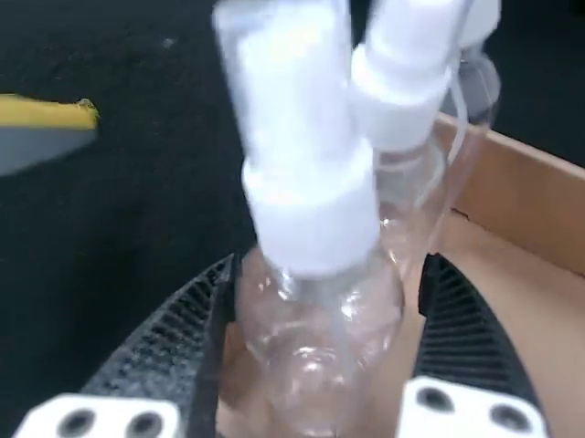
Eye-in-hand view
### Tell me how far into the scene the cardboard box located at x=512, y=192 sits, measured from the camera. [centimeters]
18.1 cm

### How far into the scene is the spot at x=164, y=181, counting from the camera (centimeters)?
23.2 cm

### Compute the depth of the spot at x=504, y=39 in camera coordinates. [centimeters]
29.5 cm

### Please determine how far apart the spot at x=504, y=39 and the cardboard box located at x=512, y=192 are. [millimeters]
171 mm

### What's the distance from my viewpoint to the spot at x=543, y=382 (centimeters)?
16.8 cm

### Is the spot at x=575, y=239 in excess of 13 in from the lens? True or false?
false

